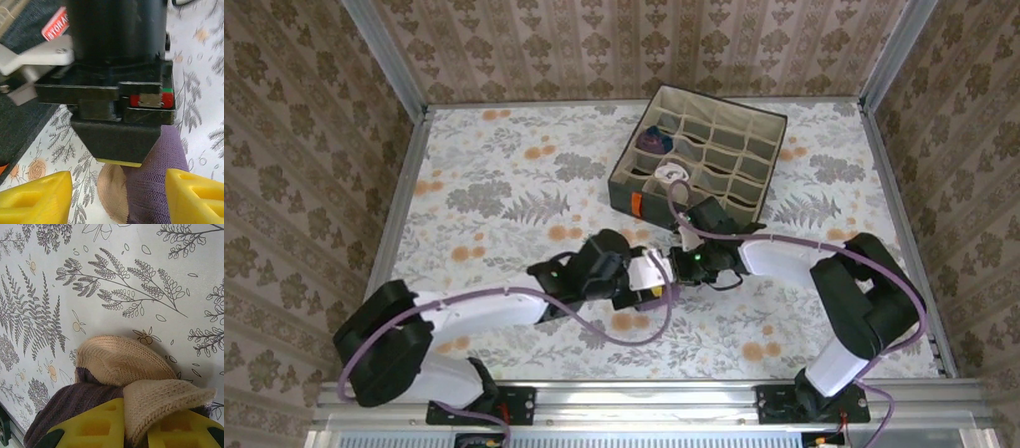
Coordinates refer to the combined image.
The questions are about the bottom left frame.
Operator: How far should the hand move laterally to line up with the purple sock at [116, 362], in inches?
Robot: 0.4 inches left
Operator: find the forward offset of the purple sock at [116, 362] from the fingertips along the gripper's pointing direction
A. 4.0 inches
B. 0.9 inches
C. 1.9 inches
Robot: B
